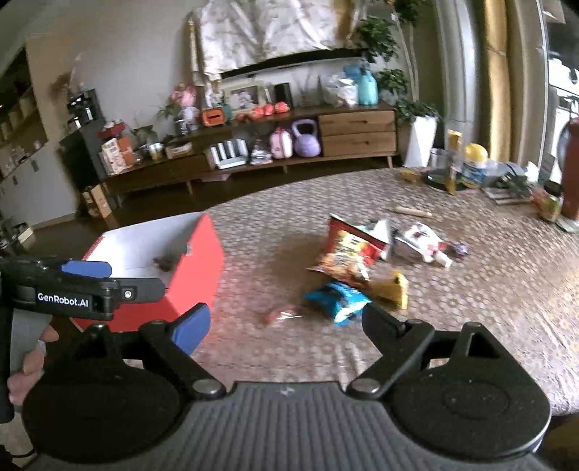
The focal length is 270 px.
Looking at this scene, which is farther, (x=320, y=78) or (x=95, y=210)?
(x=95, y=210)

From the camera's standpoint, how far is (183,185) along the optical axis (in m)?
2.26

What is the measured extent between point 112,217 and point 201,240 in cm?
223.8

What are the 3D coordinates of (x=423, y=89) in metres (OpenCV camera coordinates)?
(0.951, -1.053, 1.476)

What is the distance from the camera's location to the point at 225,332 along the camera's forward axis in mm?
386

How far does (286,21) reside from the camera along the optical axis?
4.447 feet

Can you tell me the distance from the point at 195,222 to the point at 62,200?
3059 millimetres

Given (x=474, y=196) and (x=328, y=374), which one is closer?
(x=328, y=374)

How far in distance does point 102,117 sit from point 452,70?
2.96 m

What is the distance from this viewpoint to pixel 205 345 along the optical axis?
1.215 ft

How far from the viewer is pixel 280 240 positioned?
21.58 inches

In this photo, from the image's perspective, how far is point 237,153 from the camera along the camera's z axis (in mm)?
1996

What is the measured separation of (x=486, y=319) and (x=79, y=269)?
1.653 feet

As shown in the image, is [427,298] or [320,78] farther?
[320,78]

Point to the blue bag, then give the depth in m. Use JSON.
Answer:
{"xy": [336, 299], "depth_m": 0.357}

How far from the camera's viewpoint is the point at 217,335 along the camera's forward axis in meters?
0.38

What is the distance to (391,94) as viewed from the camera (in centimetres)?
159.1

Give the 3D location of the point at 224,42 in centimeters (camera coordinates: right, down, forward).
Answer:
(-45.0, -144.4, 154.1)
